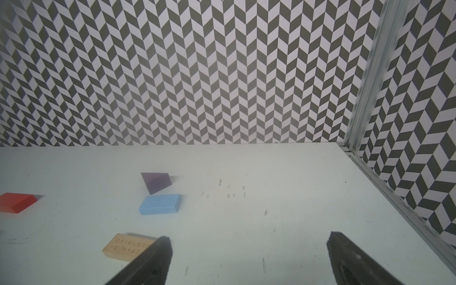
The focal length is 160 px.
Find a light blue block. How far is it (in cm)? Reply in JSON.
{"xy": [160, 204], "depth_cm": 27.1}
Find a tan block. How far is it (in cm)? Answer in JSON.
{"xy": [125, 246], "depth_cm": 22.0}
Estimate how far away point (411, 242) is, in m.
0.219
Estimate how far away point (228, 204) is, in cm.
28.0
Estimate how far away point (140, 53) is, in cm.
39.9
